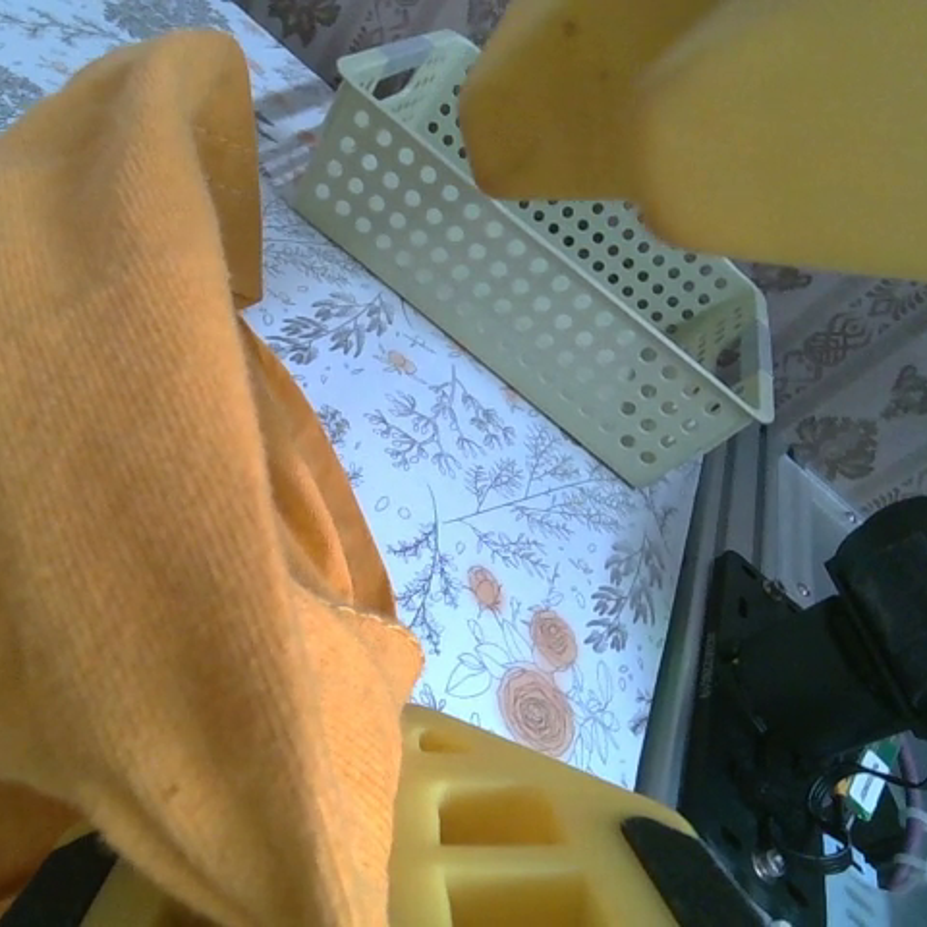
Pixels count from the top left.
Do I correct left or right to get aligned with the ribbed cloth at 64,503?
My answer: left.
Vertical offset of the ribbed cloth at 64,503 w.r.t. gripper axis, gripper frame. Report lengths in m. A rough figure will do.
About 0.05 m up.
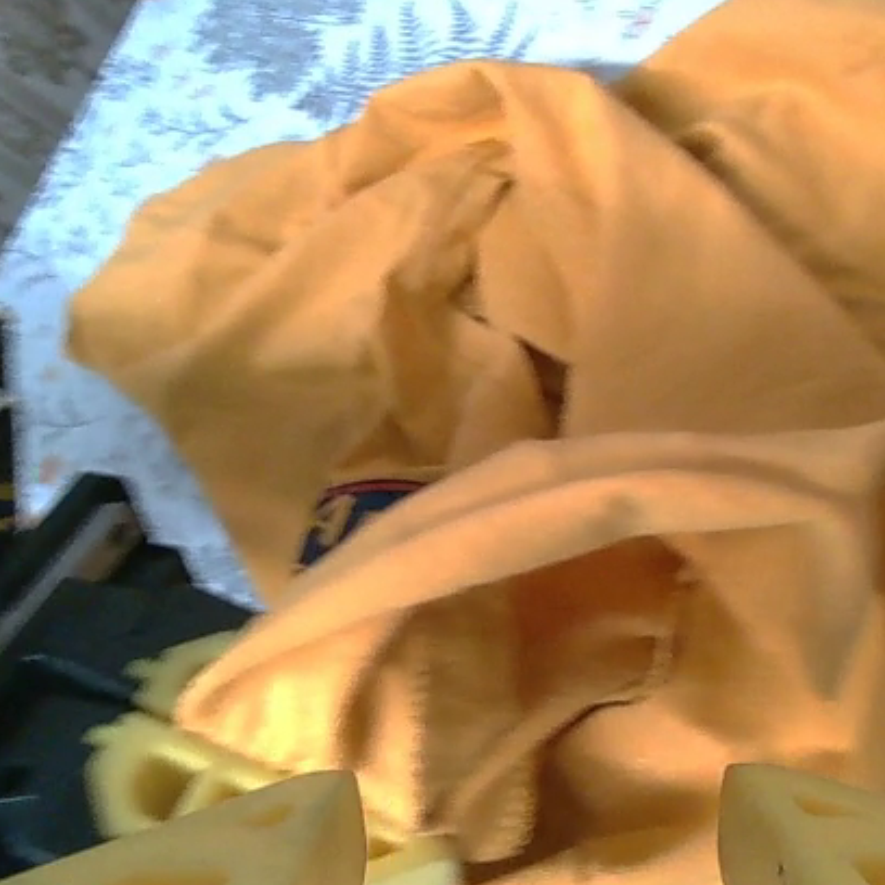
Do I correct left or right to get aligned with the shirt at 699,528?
My answer: right.
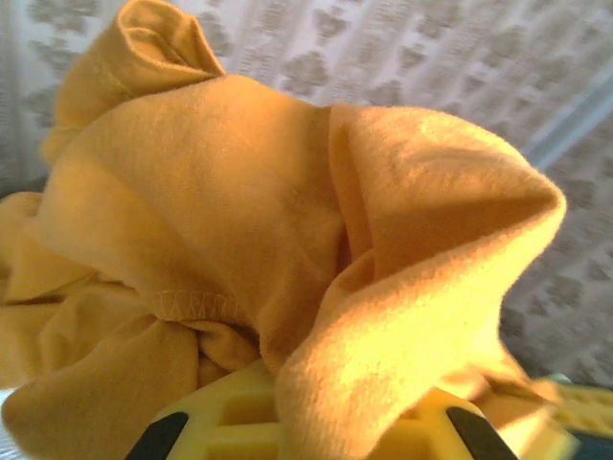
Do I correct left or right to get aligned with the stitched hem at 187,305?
My answer: left.
